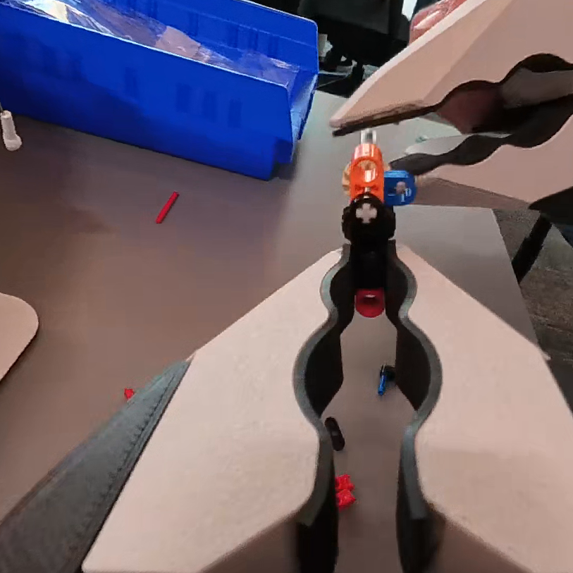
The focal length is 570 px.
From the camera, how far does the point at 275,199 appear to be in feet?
1.832

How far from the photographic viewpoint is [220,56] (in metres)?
0.677

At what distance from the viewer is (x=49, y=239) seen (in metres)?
0.458

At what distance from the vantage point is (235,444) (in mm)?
80

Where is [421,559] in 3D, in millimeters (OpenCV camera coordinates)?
(18, 35, 69)

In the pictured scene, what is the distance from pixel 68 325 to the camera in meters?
0.394

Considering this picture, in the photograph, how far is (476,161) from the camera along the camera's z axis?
0.165 metres

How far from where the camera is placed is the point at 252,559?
0.066 m

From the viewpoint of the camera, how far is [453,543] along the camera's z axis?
0.064 meters

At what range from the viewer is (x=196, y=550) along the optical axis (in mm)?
67

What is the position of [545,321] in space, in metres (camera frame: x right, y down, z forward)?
(0.857, 0.116, 1.742)
